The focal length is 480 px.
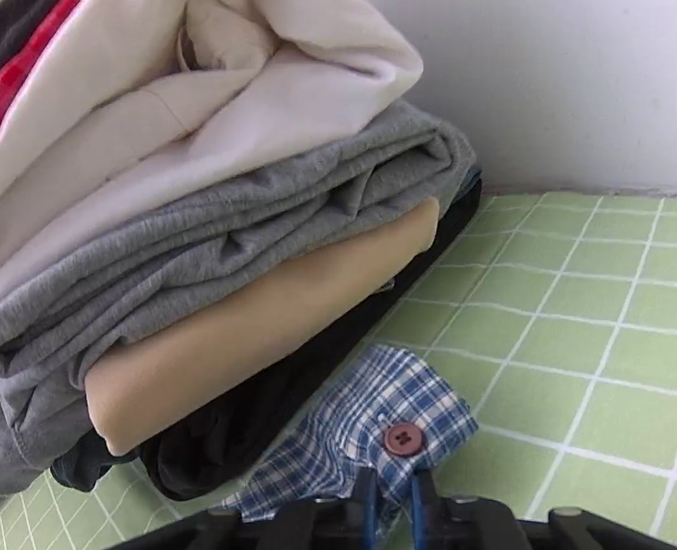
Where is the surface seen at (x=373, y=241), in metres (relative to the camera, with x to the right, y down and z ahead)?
(0.016, -0.016, 0.225)

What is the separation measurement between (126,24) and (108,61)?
1.5 centimetres

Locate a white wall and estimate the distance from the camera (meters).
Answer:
(645, 43), 0.222 meters

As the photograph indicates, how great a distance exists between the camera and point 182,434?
235 mm

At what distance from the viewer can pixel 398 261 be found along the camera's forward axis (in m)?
0.234

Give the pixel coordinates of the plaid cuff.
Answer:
(388, 421)

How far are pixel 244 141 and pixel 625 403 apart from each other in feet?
0.605

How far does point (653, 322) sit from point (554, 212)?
0.134 metres

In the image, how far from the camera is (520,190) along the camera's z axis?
14.02 inches

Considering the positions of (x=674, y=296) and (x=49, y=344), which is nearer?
(x=49, y=344)

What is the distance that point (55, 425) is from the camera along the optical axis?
0.184m

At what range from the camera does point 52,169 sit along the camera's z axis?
0.162m

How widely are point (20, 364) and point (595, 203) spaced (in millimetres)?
337

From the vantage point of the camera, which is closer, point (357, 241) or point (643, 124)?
point (357, 241)

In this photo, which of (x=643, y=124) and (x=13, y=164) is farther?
(x=643, y=124)

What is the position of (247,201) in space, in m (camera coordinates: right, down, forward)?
(-0.035, -0.029, 0.182)

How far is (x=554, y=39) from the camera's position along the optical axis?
0.864 ft

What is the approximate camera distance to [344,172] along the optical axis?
0.200m

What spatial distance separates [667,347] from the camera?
174 millimetres
